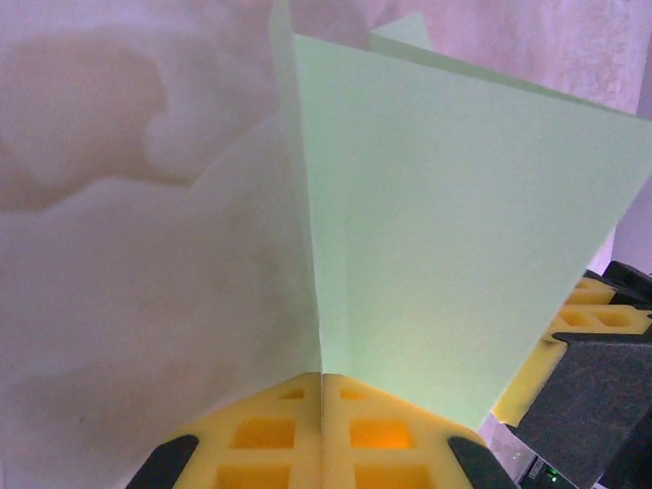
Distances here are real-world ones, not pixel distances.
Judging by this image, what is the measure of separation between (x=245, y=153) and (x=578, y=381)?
115mm

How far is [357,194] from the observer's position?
9.2 cm

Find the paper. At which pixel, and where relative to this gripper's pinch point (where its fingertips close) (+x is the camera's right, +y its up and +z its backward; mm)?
(438,224), offset (25, 39, 6)

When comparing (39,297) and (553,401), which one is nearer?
(39,297)

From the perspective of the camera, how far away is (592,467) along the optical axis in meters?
0.12

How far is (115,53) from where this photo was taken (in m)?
0.07

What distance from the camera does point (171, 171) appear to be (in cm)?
8.0

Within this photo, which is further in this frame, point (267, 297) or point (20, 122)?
point (267, 297)

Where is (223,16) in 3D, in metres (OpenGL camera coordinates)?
(-0.020, 0.048, -0.082)

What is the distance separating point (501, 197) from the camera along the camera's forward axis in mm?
82

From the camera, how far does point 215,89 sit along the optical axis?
8.4 centimetres

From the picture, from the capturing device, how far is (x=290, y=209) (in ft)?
0.34

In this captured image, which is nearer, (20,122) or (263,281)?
(20,122)

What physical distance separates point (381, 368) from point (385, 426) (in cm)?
3.8

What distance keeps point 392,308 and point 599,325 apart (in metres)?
0.07

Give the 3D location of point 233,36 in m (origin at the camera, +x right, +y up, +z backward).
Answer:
(-0.018, 0.045, -0.084)

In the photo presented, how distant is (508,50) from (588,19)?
0.455 feet

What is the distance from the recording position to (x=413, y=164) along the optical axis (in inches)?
3.35
